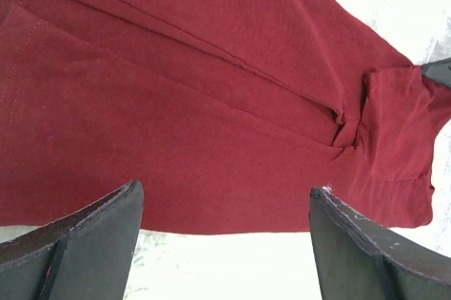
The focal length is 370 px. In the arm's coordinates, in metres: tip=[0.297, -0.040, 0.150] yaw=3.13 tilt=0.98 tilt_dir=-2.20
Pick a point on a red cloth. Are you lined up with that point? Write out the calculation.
Red cloth: pixel (161, 52)
Where the gripper would land if it went straight down: (100, 153)
Error right in the picture ≈ 0.047 m
Error up in the picture ≈ 0.071 m
Picture right, in the arm's axes = (cos(yaw), sin(yaw)) = (cos(3.13), sin(3.13)) = (-1.000, 0.012)
Picture up, in the arm's axes = (-sin(yaw), cos(yaw)) = (-0.012, -1.000)
Move = error right * picture right + error up * picture up = 0.047 * (-1.000, 0.012) + 0.071 * (-0.012, -1.000) = (-0.048, -0.070) m
Goal = tip + move = (0.297, -0.040) + (-0.048, -0.070) = (0.249, -0.110) m
Distance to move = sqrt((-0.048)^2 + (-0.070)^2) = 0.085 m
Lined up (within 0.02 m)? 0.085 >= 0.02, so no
